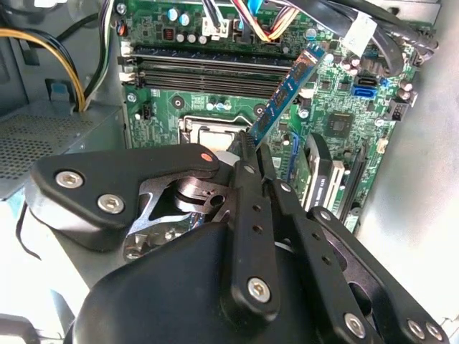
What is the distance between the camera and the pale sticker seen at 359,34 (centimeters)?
15.5 cm

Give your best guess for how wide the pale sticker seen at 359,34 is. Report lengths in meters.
0.014 m

